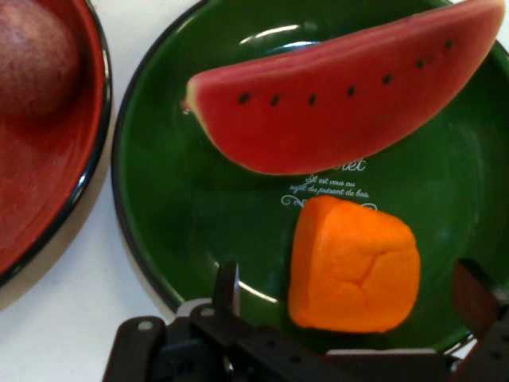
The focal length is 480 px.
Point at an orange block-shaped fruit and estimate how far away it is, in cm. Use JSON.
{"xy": [354, 267], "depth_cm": 20.7}
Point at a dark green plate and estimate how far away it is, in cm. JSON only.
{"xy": [200, 207], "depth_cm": 26.9}
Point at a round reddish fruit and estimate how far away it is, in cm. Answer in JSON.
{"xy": [32, 56], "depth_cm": 24.1}
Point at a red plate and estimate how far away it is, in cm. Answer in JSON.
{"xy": [40, 176], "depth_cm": 27.3}
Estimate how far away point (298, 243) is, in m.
0.237
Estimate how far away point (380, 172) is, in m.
0.275
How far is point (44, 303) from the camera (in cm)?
25.6
